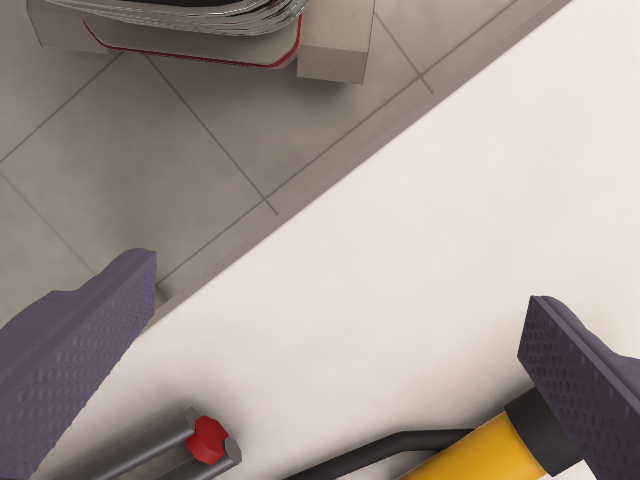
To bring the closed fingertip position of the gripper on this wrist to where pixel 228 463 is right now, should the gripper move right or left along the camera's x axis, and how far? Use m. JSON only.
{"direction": "left", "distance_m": 0.061}

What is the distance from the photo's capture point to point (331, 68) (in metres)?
0.899

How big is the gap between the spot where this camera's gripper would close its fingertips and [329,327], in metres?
0.146

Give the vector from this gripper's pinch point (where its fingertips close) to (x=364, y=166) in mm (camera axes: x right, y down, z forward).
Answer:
(17, -63, 117)

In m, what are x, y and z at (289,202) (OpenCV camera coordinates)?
(-0.056, -0.069, 1.086)

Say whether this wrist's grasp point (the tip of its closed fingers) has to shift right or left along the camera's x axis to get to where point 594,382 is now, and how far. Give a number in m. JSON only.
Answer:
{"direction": "right", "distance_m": 0.064}

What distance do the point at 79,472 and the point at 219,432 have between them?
89mm

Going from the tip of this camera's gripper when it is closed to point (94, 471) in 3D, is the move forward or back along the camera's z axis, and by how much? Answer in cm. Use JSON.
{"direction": "forward", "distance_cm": 15.0}

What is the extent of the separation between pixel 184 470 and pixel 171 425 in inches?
1.26

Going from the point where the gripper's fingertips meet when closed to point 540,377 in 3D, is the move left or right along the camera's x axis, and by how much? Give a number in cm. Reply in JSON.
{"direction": "right", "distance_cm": 6.3}

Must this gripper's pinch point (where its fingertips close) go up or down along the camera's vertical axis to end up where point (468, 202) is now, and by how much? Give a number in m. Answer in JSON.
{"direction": "up", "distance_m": 0.043}

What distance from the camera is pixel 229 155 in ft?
3.495

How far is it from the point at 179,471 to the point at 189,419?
0.123 ft

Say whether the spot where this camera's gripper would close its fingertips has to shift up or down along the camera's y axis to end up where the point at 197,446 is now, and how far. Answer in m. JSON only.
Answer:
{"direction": "down", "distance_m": 0.097}

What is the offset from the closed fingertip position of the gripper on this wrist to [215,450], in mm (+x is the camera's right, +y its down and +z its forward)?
(-68, 100, 138)

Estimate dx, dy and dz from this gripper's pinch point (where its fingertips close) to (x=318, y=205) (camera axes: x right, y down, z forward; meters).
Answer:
(-0.008, -0.042, 0.124)

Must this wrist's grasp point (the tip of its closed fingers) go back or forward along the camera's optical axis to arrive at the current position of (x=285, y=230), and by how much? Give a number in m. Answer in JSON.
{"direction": "forward", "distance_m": 0.128}

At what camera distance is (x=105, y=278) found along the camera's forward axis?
0.171 metres

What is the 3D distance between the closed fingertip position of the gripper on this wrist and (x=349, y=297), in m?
0.139

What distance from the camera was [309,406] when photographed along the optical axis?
0.365 meters
